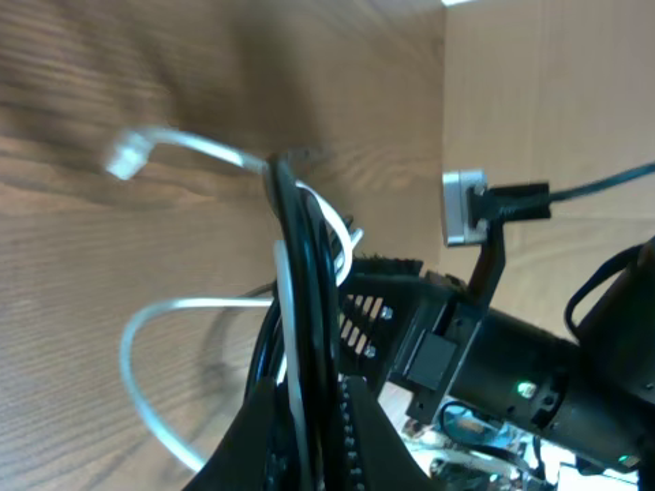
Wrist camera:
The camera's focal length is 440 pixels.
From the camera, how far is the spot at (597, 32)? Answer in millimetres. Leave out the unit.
757

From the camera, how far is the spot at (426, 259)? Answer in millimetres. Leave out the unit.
893

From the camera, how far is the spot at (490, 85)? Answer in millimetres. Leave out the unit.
855

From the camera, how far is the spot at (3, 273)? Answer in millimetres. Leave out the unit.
246

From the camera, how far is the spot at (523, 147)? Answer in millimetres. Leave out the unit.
839

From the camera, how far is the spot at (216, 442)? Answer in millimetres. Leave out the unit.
411

